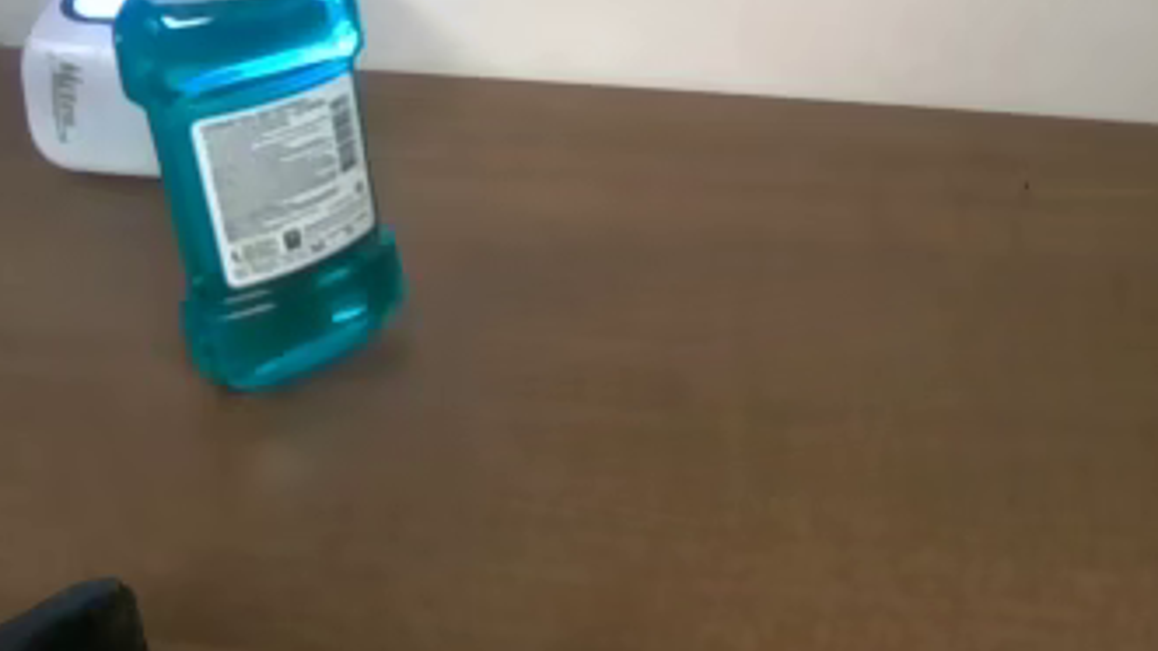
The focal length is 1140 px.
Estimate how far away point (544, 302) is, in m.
0.44
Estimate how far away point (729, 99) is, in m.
0.63
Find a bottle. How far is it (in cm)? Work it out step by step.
Position in the image: (232, 40)
Endpoints: (168, 191), (362, 147)
Size in the image = sqrt((362 - 168)**2 + (191 - 147)**2) = 199 px
Real size ~ 5.7 cm
Distance from the camera = focal length * real size / size in the image = 1140 * 5.7 / 199 = 32.7 cm
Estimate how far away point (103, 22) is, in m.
0.49
